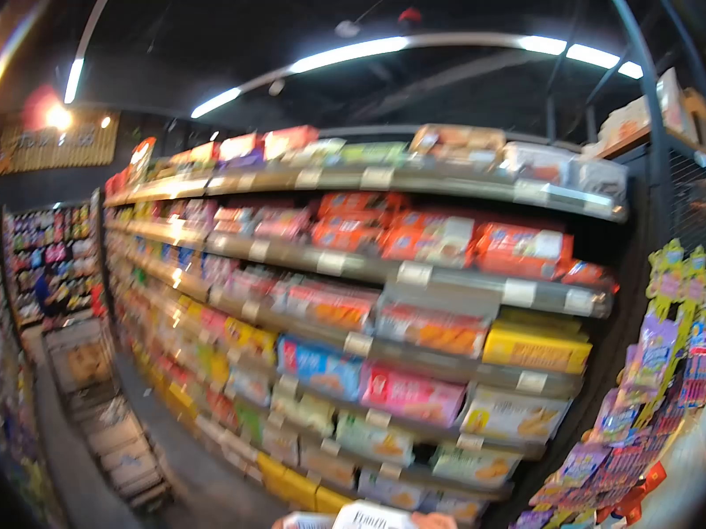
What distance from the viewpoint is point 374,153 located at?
0.597m

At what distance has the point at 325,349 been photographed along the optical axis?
0.745 metres

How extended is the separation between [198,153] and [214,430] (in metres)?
2.239

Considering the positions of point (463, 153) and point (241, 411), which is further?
point (241, 411)

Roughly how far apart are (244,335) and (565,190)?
103.1 centimetres

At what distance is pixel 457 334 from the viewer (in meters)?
0.576

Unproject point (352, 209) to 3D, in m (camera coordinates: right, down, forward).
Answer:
(-0.002, -0.139, 0.681)

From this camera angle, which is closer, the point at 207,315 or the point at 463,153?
the point at 463,153

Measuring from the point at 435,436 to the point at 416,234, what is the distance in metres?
0.572

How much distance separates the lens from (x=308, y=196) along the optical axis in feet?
2.960

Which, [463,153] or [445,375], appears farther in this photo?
[445,375]

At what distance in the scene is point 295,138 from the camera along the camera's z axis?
157.8 centimetres

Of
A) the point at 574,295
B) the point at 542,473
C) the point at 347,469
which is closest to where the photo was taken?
the point at 574,295

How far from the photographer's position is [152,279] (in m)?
1.331

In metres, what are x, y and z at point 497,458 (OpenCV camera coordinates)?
(0.409, 0.561, 0.551)

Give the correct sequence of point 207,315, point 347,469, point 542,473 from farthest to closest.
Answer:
1. point 207,315
2. point 347,469
3. point 542,473

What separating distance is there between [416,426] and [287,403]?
48.4cm

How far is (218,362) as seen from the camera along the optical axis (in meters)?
1.029

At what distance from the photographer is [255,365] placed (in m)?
0.912

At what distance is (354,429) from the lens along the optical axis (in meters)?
0.723

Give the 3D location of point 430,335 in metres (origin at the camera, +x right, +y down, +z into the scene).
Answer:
(0.178, 0.164, 0.596)

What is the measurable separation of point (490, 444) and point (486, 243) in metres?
0.554

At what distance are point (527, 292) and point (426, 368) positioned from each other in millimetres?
309
